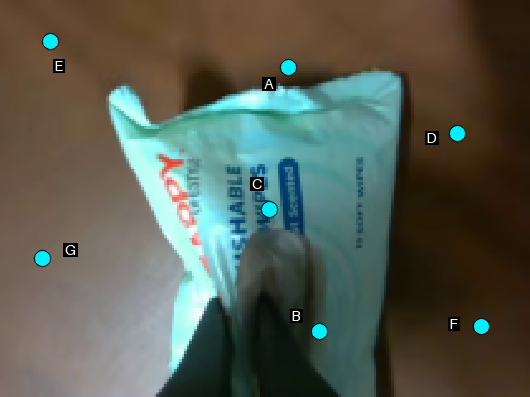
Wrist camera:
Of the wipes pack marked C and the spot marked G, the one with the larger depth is the spot marked G.
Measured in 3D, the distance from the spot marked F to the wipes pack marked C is 7.3 cm.
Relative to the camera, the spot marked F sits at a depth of 10.8 cm.
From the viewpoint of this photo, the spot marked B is 9.4 cm away.
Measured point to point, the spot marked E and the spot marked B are 13.9 cm apart.
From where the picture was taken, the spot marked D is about 10.7 cm away.
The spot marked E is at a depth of 12.9 cm.
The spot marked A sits 11.4 cm from the camera.
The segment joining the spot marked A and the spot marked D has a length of 5.3 cm.
